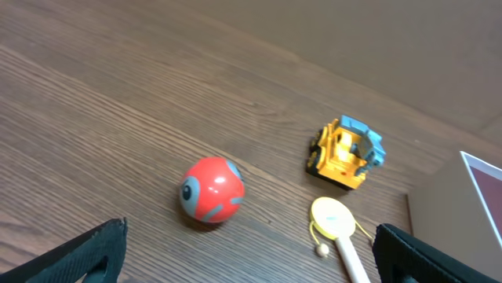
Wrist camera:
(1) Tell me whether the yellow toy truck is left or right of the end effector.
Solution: right
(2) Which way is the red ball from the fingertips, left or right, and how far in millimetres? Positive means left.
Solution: 33
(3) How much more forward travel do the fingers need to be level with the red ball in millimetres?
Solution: 98
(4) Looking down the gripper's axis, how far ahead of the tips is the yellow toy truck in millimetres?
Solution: 186
